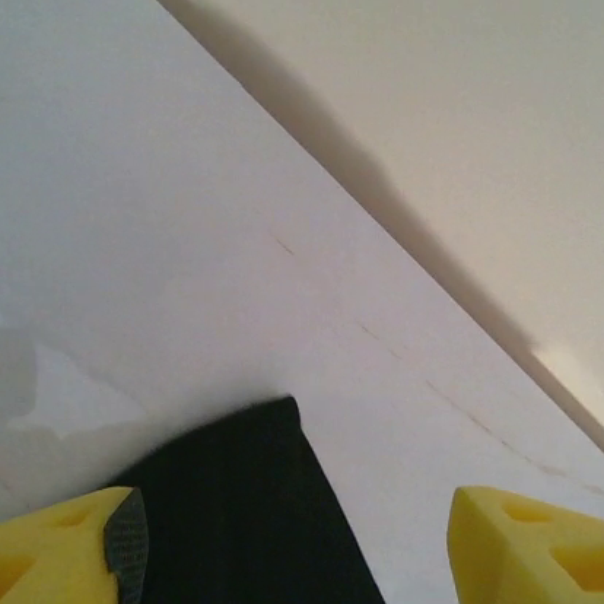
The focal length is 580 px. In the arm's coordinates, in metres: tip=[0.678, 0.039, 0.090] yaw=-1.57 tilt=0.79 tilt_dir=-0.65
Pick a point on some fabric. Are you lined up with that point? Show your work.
Fabric: at (258, 569)
Where the gripper would land if lowered vertically: (175, 475)
Error right in the image ≈ 0.020 m
Error up in the image ≈ -0.024 m
Image right, in the arm's axes = (cos(yaw), sin(yaw)) = (cos(-1.57), sin(-1.57)) = (0.001, -1.000)
Image up, in the arm's axes = (-sin(yaw), cos(yaw)) = (1.000, 0.001)
Move = error right × image right + error up × image up = 0.020 × (0.001, -1.000) + (-0.024) × (1.000, 0.001) = (-0.024, -0.020) m
New position = tip + move = (0.678, 0.039) + (-0.024, -0.020) = (0.654, 0.019) m
Distance to move = √((-0.024)² + (-0.020)²) = 0.031 m
Lined up (within 0.02 m)? 0.031 ≥ 0.02, so no
